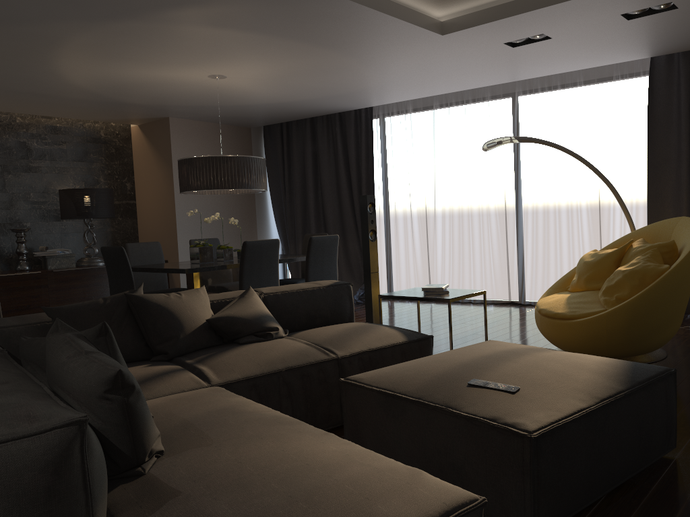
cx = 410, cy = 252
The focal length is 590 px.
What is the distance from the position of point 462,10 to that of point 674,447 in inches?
138

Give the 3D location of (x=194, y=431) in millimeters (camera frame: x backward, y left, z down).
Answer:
(-1885, 687, 571)

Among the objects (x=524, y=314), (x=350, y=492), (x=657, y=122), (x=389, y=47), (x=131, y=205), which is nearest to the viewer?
(x=350, y=492)

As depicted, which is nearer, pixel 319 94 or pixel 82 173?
pixel 319 94

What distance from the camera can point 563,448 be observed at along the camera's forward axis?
6.45 ft

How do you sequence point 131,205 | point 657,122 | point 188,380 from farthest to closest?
point 131,205
point 657,122
point 188,380

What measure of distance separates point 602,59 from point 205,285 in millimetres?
4253

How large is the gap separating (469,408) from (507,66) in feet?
14.3

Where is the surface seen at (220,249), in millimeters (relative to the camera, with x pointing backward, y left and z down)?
(-5613, 1801, -30)

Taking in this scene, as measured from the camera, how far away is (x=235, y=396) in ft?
7.80

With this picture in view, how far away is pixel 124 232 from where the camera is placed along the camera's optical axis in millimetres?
7990

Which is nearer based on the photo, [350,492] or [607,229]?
[350,492]

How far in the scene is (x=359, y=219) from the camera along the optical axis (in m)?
7.99

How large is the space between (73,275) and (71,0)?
4.10 m

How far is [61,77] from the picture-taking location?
535 cm

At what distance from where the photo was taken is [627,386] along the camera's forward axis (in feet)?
7.61

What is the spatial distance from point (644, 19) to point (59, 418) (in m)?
4.59

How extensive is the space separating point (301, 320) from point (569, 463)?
220 centimetres

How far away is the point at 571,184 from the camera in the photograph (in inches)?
259

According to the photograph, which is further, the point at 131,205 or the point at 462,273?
the point at 131,205

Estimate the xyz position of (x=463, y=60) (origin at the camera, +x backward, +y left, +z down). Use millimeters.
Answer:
(-5396, -491, -1753)

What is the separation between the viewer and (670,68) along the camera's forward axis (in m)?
5.67

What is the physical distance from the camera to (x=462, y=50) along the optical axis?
5.07 m
